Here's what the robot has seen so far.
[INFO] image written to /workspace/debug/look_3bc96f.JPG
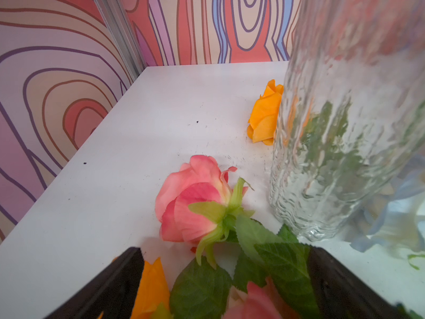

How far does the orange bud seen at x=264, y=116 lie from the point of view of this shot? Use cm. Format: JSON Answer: {"value_cm": 21.4}
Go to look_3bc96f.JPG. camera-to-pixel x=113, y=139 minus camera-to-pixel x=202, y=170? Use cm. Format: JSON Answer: {"value_cm": 13.5}
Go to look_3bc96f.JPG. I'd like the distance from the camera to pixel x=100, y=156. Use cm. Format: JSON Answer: {"value_cm": 26.4}
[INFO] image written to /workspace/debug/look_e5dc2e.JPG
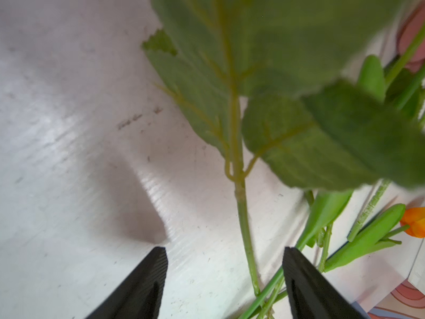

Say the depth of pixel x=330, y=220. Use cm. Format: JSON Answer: {"value_cm": 11.5}
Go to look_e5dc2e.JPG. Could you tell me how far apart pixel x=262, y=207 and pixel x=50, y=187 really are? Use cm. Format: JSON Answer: {"value_cm": 10.8}
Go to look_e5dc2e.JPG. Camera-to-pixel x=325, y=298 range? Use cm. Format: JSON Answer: {"value_cm": 6.0}
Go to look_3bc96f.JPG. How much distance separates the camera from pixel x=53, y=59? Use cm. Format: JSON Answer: {"value_cm": 29.1}
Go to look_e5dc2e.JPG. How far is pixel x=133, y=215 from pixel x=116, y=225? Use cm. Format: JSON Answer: {"value_cm": 0.9}
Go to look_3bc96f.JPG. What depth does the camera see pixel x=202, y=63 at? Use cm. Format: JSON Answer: {"value_cm": 42.7}
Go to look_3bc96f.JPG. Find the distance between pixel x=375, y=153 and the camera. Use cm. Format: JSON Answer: {"value_cm": 7.5}
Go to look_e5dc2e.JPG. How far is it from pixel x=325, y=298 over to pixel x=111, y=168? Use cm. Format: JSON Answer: {"value_cm": 9.2}
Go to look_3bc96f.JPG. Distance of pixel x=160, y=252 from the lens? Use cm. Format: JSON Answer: {"value_cm": 17.0}
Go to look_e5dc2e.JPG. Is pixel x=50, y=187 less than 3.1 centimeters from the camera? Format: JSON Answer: {"value": false}
